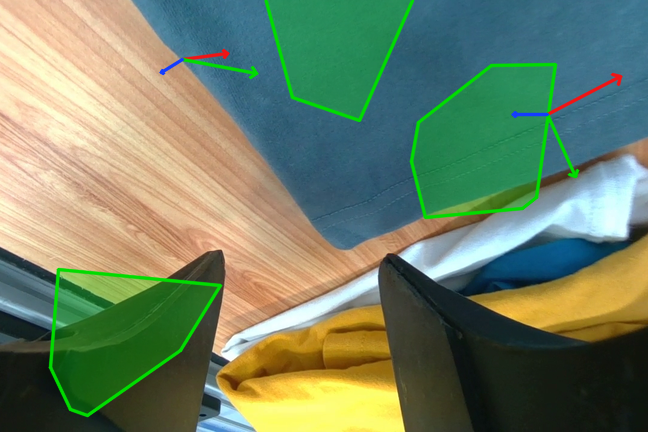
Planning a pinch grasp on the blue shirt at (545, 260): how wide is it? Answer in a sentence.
The blue shirt at (545, 260) is approximately 1.5 centimeters in width.
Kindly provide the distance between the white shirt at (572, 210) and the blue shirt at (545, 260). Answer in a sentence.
The distance from the white shirt at (572, 210) to the blue shirt at (545, 260) is 2.2 centimeters.
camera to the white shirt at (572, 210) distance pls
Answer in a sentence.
The white shirt at (572, 210) is at a depth of 14.4 centimeters.
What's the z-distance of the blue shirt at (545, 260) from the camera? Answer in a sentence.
The blue shirt at (545, 260) has a depth from the camera of 15.4 centimeters.
